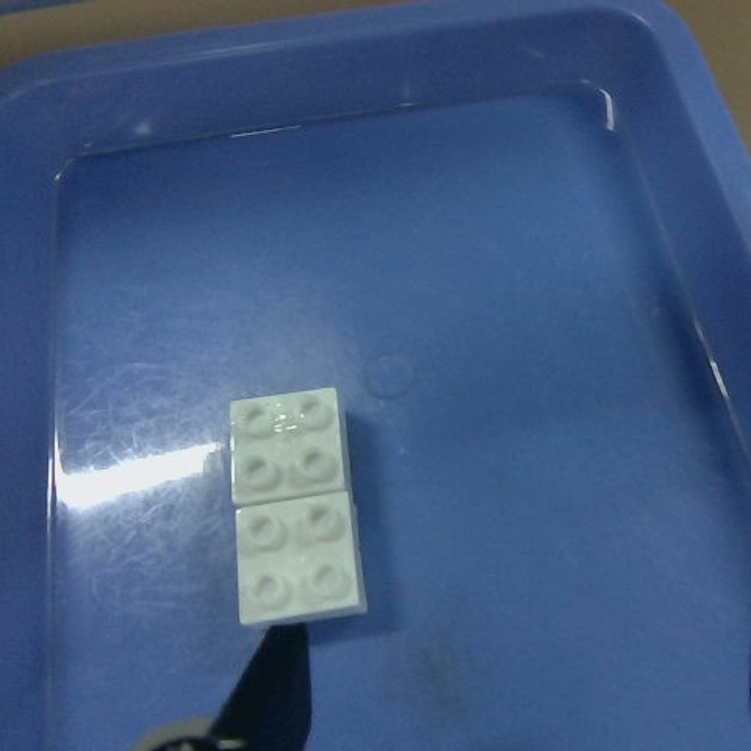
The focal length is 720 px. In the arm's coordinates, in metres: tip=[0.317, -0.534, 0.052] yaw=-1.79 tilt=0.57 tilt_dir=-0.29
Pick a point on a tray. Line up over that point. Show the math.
Tray: pixel (485, 218)
Going straight down, the gripper lands at: (509, 666)
Error right in the image ~ -0.004 m
Error up in the image ~ 0.155 m
Image right, in the arm's axes = (cos(yaw), sin(yaw)) = (cos(-1.79), sin(-1.79)) = (-0.217, -0.976)
Image up, in the arm's axes = (-sin(yaw), cos(yaw)) = (0.976, -0.217)
Move = error right * image right + error up * image up = -0.004 * (-0.217, -0.976) + 0.155 * (0.976, -0.217) = (0.152, -0.030) m
Target = tip + move = (0.317, -0.534) + (0.152, -0.030) = (0.469, -0.564) m
Distance to move = sqrt(0.152**2 + (-0.030)**2) = 0.155 m
Lined up already (within 0.02 m)? 0.155 >= 0.02, so no
